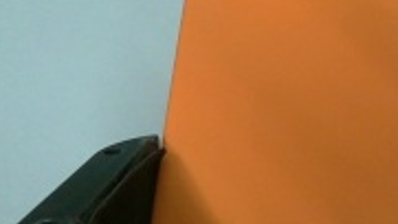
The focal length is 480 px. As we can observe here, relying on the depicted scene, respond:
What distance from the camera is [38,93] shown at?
0.194 m

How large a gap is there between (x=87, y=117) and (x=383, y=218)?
0.130 meters

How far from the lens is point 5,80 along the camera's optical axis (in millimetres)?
199

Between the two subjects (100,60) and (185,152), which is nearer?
(185,152)

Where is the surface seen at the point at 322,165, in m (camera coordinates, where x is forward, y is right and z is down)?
(0.081, 0.022, 0.009)

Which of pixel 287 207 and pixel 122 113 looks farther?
pixel 122 113

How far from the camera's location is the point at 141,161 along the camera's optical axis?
8.3cm

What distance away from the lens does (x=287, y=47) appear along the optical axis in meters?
0.091

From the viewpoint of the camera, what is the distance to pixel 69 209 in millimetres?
68

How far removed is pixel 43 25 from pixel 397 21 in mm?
155

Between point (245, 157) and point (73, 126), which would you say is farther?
point (73, 126)

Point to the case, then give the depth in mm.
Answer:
(346,84), 86 mm

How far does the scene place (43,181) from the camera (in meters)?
0.178

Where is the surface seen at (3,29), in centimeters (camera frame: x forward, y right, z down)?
(21.0, -7.6, -3.3)

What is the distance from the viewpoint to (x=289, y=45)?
0.091 metres

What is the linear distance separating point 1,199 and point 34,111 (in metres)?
0.033

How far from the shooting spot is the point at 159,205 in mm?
86

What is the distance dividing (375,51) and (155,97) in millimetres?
106
